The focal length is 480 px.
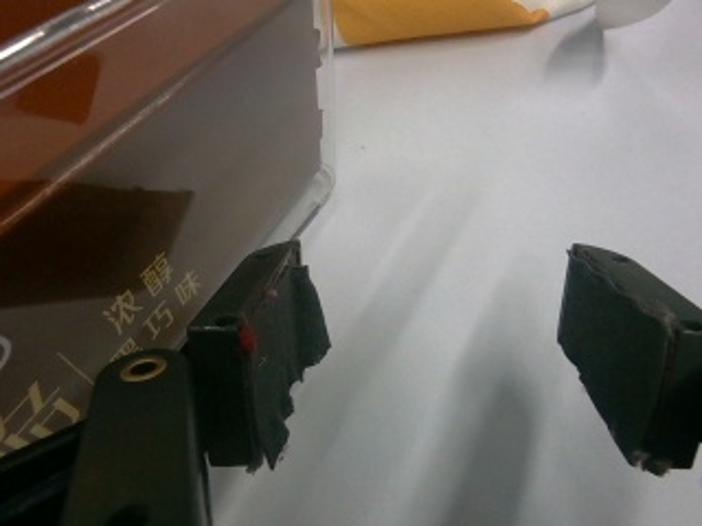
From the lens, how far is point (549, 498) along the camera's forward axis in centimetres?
9.9

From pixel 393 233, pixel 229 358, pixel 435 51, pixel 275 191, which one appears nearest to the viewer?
pixel 229 358

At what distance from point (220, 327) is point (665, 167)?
162 millimetres

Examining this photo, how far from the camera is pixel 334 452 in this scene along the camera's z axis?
0.347ft

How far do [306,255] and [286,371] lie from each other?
5.8 cm

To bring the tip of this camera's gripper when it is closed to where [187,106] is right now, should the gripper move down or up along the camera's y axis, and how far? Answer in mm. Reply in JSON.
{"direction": "up", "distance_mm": 29}

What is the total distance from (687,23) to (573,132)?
113mm

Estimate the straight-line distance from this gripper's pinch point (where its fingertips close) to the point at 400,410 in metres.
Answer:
0.033

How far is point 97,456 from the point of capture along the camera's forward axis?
0.052 metres

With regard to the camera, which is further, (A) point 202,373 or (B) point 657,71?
(B) point 657,71

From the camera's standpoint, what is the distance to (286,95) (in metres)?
0.111

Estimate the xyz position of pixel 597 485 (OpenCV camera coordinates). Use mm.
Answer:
(55, 49, 100)

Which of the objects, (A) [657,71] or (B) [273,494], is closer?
(B) [273,494]

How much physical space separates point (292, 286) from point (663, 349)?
5.9 centimetres

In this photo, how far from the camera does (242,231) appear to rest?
0.115 m

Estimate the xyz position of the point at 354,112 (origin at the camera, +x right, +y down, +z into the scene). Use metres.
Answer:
(0.002, -0.054, 0.173)

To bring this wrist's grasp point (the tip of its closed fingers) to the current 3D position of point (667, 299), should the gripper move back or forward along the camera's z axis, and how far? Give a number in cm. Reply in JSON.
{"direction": "back", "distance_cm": 4.3}

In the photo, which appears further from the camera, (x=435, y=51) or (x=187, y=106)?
(x=435, y=51)

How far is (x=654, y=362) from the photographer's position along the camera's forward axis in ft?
0.208

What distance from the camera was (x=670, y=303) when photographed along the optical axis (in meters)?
0.066

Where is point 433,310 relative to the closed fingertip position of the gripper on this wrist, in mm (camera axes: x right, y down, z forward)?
(3, 11, 16)

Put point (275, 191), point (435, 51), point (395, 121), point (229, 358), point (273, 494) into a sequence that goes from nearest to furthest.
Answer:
point (229, 358)
point (273, 494)
point (275, 191)
point (395, 121)
point (435, 51)

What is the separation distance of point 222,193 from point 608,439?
103mm

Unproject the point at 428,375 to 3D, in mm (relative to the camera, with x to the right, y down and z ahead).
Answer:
(19, 28, 116)

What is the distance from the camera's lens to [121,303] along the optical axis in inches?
3.45

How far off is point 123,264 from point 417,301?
0.236 ft

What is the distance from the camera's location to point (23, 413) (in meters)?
0.076
